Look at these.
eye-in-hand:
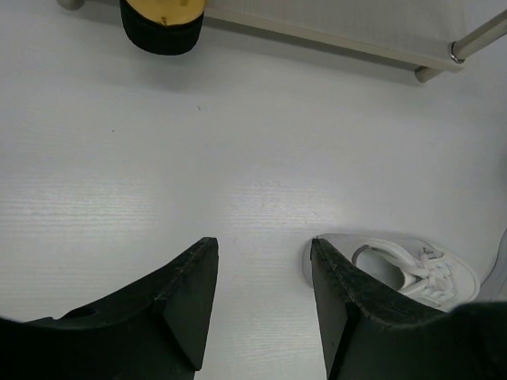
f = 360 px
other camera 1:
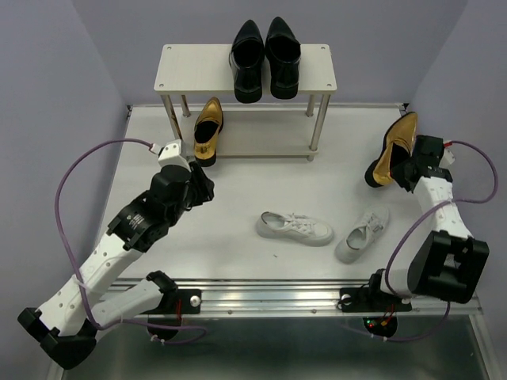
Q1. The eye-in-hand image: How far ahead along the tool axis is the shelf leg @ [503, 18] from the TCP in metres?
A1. 0.332

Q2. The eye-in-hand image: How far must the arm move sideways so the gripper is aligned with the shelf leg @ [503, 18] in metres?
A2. right 0.262

